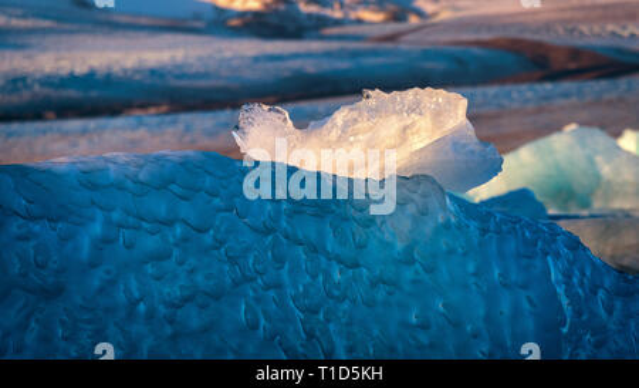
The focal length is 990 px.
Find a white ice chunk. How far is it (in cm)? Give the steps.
Position in the image: (385, 128)
Endpoints: (240, 122), (499, 154)
Span in pixels = √((499 − 240)² + (154 − 122)²) = 261 px
True span ≈ 45.0 cm
Distance = focal length × true span ÷ span in pixels = 990 × 45.0 ÷ 261 = 170.7 cm
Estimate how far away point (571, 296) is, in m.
1.650
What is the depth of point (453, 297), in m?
1.583
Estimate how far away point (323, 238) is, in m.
1.583
